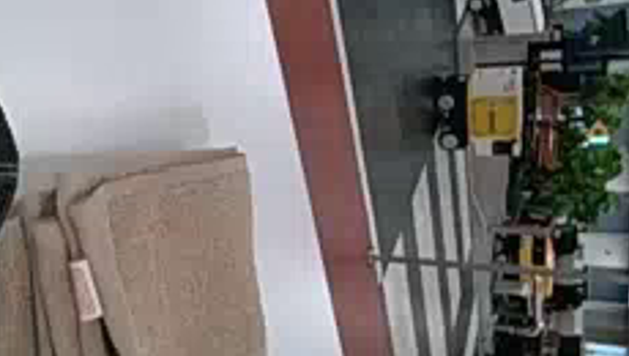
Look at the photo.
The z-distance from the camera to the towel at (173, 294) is 0.31m.
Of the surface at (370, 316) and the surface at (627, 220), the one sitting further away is the surface at (627, 220).
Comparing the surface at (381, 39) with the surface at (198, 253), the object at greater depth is the surface at (381, 39).
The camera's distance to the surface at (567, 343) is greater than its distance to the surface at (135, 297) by 8.69m.
